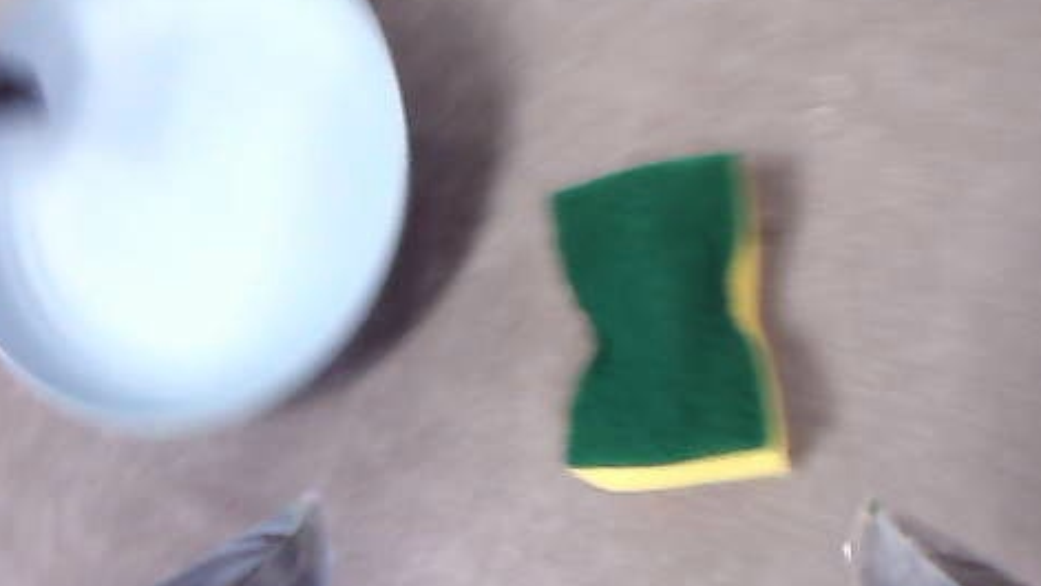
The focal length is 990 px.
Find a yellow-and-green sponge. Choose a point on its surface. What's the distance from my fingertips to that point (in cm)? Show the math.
Where the fingertips would meet: pixel (604, 574), depth ≈ 12.3 cm
Yellow-and-green sponge: pixel (668, 323), depth ≈ 31.0 cm
Ahead = object depth − fingertip depth = 31.0 − 12.3 = 18.7 cm
Right of the fingertips ≈ 2.2 cm
Down from the fingertips ≈ -3.3 cm
Distance = √(ahead² + right² + down²) = √(18.7² + 2.2² + (-3.3)²) = 19.1 cm
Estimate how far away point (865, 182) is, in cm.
33.6
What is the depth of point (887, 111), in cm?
34.0
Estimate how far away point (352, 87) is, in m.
0.419
